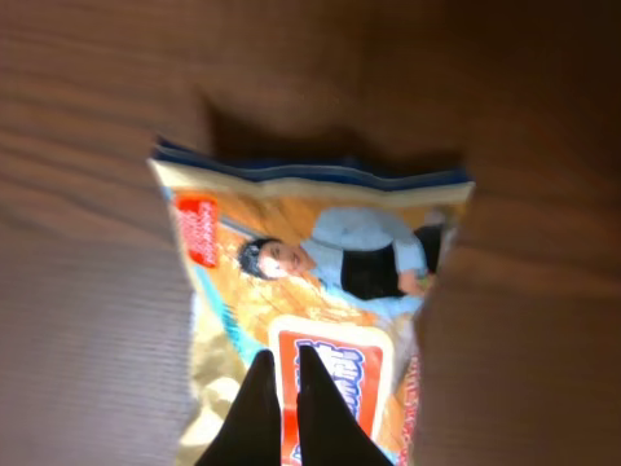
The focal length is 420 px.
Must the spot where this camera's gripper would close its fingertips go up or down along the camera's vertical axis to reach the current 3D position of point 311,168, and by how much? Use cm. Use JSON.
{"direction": "up", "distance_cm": 6.2}

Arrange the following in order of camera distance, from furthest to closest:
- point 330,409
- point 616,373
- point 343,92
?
point 616,373 > point 343,92 > point 330,409

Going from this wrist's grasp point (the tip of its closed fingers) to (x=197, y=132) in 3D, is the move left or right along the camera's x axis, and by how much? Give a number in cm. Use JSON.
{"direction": "left", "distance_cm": 4.7}

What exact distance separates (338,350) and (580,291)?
0.138 m

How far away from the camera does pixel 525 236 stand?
0.217 m

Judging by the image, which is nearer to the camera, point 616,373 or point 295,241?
point 295,241

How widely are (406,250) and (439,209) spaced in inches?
0.97

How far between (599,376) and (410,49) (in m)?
0.194

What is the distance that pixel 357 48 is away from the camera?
0.199 metres

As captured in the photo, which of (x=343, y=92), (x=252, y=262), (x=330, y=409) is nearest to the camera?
(x=330, y=409)

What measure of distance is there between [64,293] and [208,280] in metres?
0.095

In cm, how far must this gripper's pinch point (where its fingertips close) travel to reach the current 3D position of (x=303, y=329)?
7.3

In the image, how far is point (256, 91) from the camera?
19.8cm

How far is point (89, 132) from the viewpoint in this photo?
195 millimetres

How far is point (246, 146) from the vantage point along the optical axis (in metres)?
0.201

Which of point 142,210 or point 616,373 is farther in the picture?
point 616,373

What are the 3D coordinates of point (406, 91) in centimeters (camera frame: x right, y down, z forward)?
(4.5, -6.7, 20.3)

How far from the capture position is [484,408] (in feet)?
0.752

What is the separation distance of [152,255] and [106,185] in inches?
1.61

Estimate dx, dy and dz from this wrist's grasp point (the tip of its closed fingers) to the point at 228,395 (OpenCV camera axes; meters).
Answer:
(-0.031, 0.043, 0.101)

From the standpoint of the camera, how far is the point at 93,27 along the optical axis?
0.188m

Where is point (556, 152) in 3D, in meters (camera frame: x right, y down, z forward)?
(0.119, -0.039, 0.212)

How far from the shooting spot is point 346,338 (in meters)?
0.166

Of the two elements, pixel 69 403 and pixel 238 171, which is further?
pixel 69 403

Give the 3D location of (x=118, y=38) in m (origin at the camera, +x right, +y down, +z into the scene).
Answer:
(-0.091, -0.092, 0.190)

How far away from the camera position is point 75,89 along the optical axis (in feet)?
0.628

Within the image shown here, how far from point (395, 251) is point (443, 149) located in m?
0.073
